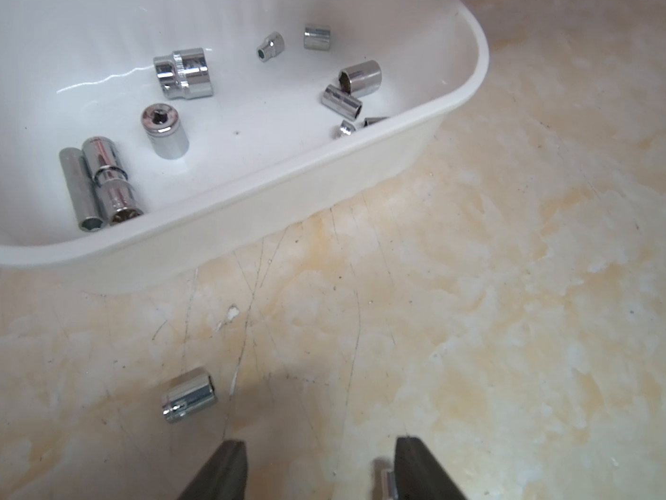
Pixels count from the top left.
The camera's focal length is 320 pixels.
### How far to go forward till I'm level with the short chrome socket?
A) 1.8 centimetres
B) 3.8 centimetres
B

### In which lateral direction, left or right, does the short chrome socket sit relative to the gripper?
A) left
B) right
A

